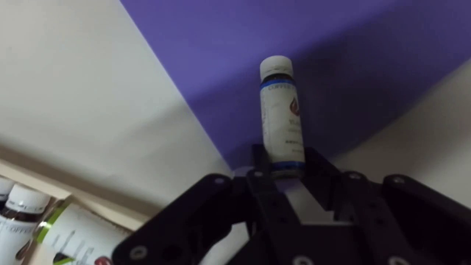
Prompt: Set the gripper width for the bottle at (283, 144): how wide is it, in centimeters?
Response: Approximately 2.2cm.

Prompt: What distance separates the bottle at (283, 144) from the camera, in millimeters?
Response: Approximately 150mm.

